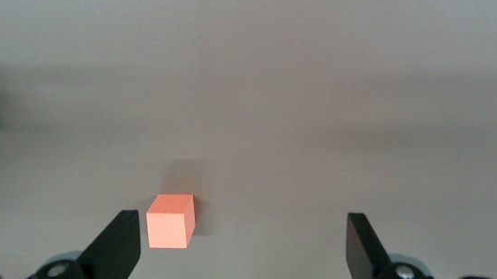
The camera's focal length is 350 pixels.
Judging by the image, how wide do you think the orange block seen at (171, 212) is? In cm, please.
7.6cm
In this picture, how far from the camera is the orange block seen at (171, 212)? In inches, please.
21.8in
